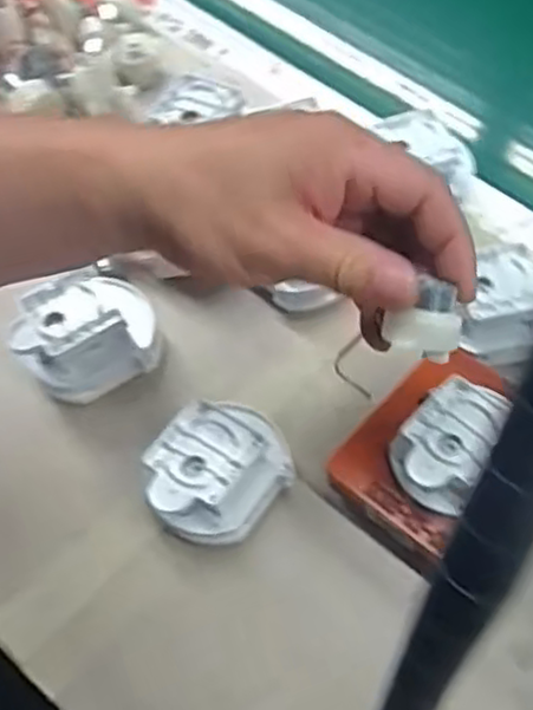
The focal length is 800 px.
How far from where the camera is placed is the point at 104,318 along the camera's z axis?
0.438 meters

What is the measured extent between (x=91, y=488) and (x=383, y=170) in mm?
238

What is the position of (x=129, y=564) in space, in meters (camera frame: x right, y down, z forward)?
(-0.067, 0.107, 0.414)

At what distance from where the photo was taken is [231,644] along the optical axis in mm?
386

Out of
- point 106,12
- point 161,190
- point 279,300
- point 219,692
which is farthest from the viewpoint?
point 106,12

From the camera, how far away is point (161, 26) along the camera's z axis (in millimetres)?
638

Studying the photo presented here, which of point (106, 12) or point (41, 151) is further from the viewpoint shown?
point (106, 12)

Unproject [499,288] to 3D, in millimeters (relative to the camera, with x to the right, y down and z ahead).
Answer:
(124, -34, 411)

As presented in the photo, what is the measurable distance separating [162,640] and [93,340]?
0.516 feet

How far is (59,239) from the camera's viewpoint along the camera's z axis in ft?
1.056

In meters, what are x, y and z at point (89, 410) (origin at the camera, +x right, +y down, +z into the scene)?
(-0.093, 0.033, 0.460)

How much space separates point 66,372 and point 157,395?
0.048m

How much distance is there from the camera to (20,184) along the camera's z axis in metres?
0.313

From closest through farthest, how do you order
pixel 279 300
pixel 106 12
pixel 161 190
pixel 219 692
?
pixel 161 190
pixel 219 692
pixel 279 300
pixel 106 12

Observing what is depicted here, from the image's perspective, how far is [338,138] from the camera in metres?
0.300

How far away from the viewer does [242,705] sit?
36.8 cm

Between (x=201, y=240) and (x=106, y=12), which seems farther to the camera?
(x=106, y=12)

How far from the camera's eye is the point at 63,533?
430mm

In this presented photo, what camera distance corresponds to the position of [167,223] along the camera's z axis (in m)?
0.308

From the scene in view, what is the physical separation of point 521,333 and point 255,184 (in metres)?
0.184

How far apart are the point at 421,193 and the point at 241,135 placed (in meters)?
0.070

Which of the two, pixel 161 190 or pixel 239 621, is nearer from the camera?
pixel 161 190

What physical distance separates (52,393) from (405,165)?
250 mm
